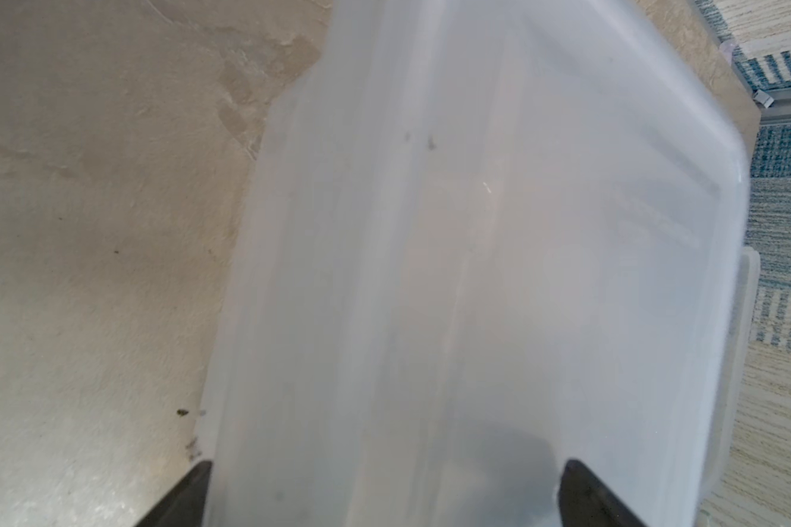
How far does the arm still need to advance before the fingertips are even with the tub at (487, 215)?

Around 0.7 inches

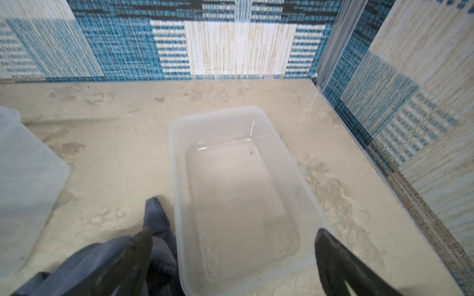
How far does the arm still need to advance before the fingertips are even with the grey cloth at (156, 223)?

Around 3.2 inches

